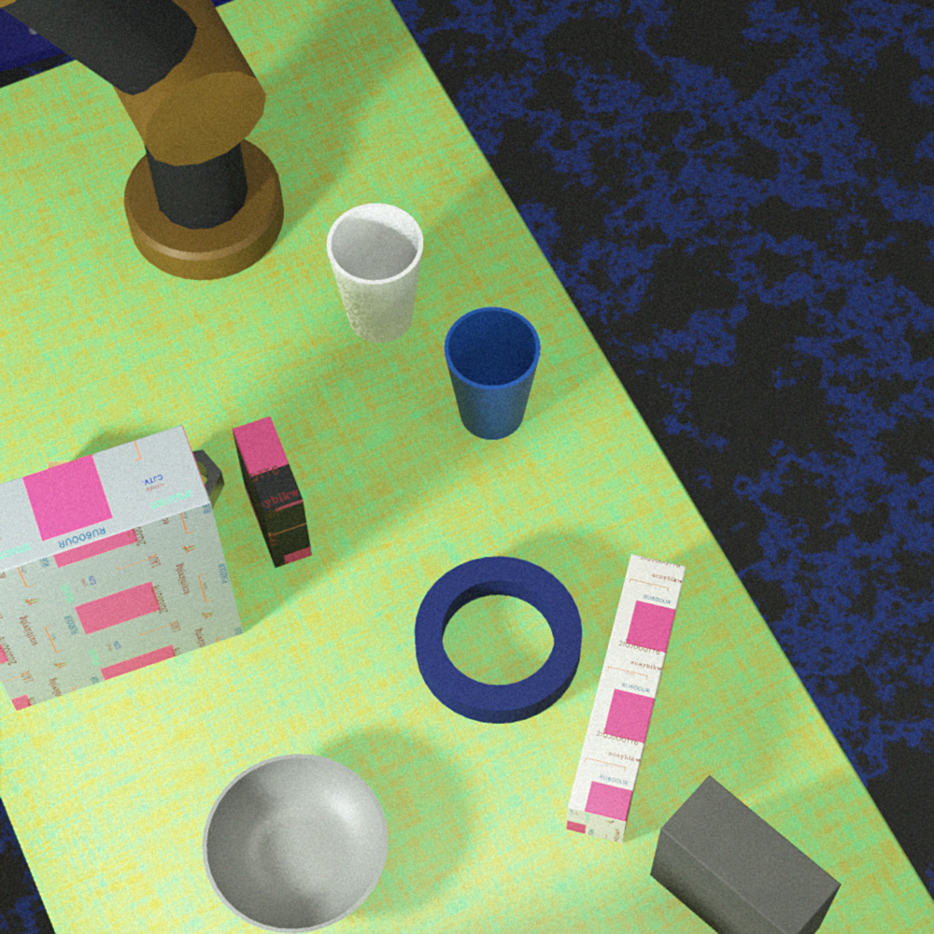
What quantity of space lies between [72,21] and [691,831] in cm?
62.5

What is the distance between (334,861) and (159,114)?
502 mm

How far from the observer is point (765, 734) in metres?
1.415

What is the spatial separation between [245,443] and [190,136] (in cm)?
21.2

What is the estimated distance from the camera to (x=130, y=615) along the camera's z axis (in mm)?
1366

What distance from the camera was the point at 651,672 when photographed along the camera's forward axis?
4.554 feet

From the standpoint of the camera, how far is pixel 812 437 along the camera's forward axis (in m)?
2.517

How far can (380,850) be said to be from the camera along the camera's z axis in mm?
1353

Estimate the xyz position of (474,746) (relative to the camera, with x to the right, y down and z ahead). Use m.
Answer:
(0.005, 0.185, 1.413)

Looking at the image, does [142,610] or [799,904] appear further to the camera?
[142,610]

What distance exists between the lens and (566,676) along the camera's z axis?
1.410 m

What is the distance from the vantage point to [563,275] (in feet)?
8.614

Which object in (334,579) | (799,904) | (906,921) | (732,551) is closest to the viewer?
(799,904)

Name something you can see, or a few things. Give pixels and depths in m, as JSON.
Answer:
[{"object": "cup", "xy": [492, 361], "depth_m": 1.515}]

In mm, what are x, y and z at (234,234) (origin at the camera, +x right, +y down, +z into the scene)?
(-170, -170, 1563)

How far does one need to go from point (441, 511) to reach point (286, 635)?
14.1 centimetres

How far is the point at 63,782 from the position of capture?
140.3 centimetres

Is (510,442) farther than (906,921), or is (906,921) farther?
(510,442)
